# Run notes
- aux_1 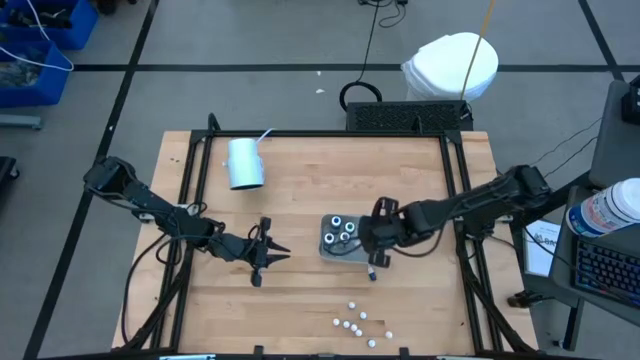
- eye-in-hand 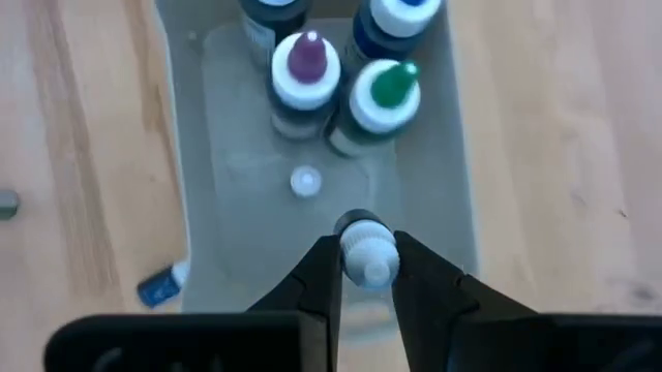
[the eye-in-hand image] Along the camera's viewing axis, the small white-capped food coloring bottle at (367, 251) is 8.9 centimetres out.
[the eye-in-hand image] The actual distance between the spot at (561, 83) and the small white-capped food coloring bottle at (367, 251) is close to 25.2 centimetres.
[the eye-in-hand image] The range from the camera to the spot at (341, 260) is 9.1 centimetres.
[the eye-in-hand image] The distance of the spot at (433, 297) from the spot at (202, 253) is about 17.6 centimetres.
